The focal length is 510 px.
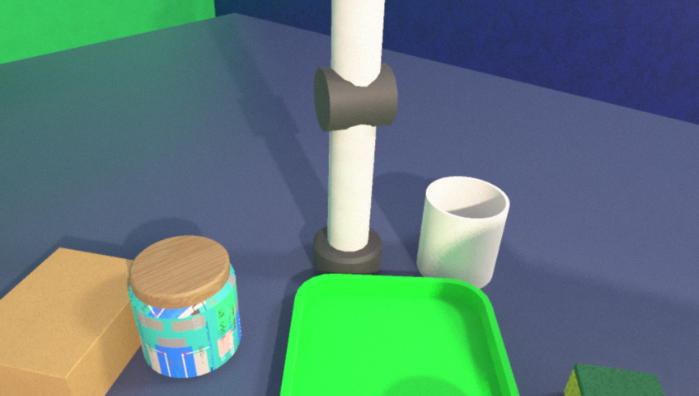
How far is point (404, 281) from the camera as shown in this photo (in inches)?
20.34

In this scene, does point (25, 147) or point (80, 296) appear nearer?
point (80, 296)

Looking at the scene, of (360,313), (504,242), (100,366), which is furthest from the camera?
(504,242)

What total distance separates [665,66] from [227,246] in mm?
2506

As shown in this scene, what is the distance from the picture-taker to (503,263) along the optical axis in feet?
1.908

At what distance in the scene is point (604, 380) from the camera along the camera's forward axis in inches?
15.91

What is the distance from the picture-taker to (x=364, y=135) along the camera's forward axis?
46.6 centimetres

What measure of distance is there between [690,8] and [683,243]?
7.010ft

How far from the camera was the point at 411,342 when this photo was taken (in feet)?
1.554

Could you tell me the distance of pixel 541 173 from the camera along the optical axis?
2.507ft

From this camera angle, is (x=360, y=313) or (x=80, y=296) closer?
(x=80, y=296)

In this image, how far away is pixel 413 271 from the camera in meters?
0.564

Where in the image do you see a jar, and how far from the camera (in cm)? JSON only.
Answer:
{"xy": [185, 305], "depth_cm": 39.2}

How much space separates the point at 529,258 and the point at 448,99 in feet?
1.609

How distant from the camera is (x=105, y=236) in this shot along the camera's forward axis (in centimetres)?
59.6

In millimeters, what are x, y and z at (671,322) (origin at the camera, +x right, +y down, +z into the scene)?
(322, 124, 513)

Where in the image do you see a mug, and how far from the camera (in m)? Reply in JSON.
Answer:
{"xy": [462, 237], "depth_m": 0.502}

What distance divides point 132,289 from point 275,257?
193mm

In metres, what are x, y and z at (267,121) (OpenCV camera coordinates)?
(-0.141, -0.131, 0.883)
